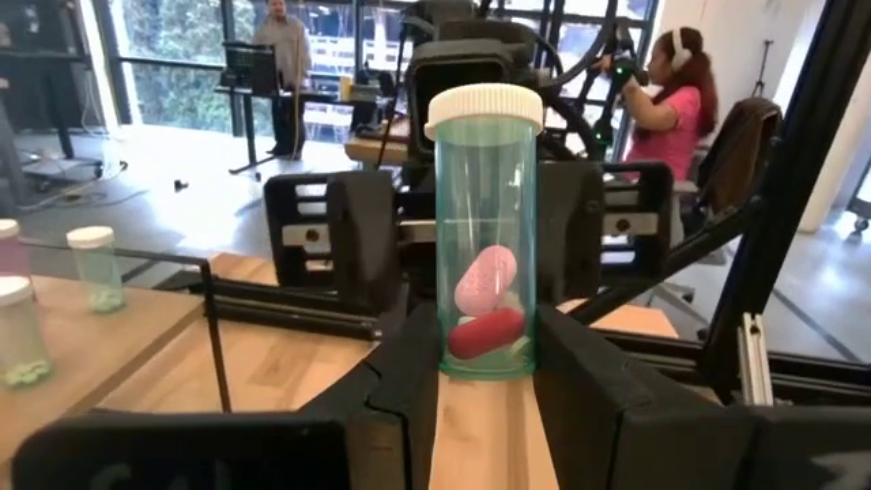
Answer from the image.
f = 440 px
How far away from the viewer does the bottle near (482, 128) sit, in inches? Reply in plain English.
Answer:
It's roughly 3.8 inches from the lens.
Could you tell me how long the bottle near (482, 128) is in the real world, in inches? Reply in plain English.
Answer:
Probably 2.5 inches.
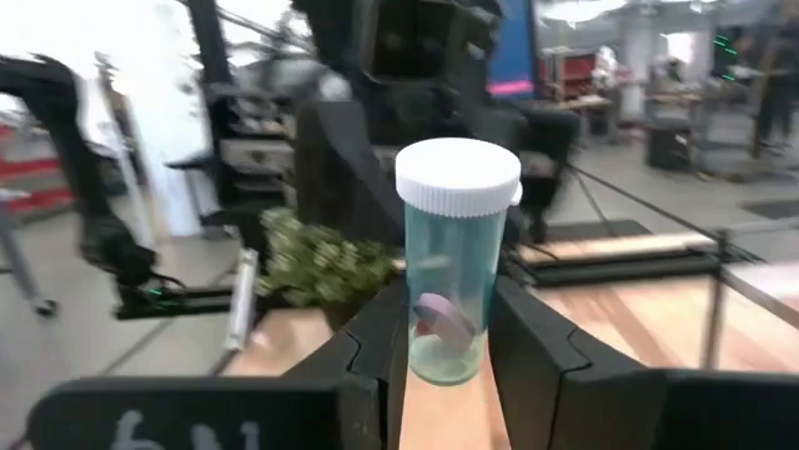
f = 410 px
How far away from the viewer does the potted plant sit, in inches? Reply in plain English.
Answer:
It's roughly 18.6 inches from the lens.
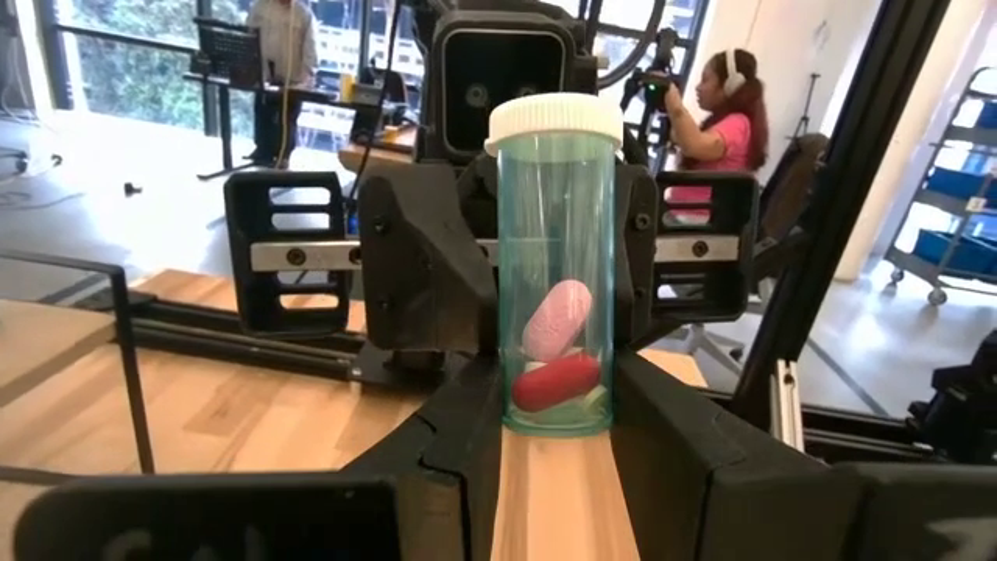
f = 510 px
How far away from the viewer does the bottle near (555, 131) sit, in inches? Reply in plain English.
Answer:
It's roughly 3.8 inches from the lens.
